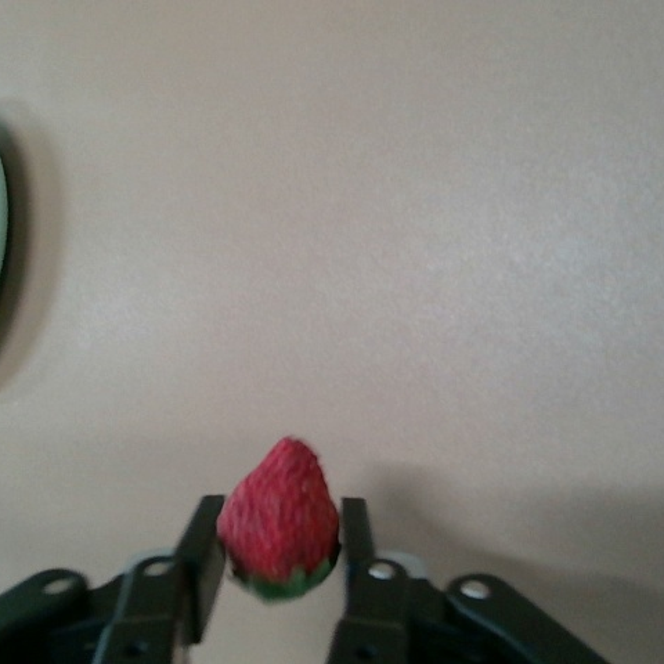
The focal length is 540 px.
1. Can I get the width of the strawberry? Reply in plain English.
Close to 0.030 meters.
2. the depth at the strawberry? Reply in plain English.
Roughly 0.121 meters from the viewpoint.
